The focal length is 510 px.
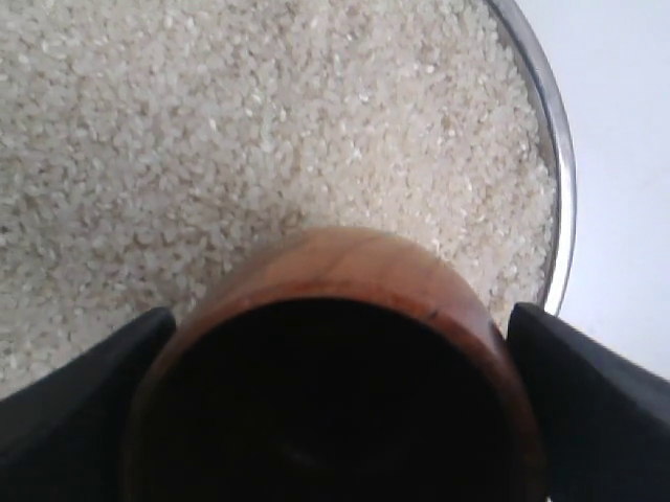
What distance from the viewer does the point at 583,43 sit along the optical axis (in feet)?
0.77

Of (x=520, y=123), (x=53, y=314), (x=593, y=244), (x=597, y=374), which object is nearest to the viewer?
(x=597, y=374)

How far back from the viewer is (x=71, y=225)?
168mm

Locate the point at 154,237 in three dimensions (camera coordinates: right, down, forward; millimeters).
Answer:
(-61, 3, 173)

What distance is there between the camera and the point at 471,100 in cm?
19.5

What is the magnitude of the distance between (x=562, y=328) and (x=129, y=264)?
0.13 meters

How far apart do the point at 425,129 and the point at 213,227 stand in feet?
0.28

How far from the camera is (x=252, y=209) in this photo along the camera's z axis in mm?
181

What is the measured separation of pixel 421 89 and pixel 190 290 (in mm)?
109

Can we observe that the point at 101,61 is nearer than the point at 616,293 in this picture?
Yes

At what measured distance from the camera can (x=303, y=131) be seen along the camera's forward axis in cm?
18.3

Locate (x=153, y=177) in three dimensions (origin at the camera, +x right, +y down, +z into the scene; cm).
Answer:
(-6.1, -1.8, 17.5)

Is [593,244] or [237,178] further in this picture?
[593,244]

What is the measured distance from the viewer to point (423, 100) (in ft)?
0.62

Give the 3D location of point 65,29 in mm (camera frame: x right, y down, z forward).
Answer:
(-88, -65, 170)

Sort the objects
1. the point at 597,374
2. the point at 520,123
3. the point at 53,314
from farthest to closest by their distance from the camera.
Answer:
the point at 520,123 > the point at 53,314 > the point at 597,374

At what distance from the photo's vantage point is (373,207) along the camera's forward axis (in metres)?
0.19

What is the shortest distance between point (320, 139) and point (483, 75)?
2.62 inches

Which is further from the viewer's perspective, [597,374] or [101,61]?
[101,61]

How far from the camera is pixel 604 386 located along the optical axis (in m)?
0.08

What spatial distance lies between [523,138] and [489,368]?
5.42 inches

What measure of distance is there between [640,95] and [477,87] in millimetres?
101

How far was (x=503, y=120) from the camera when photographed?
19.9 centimetres
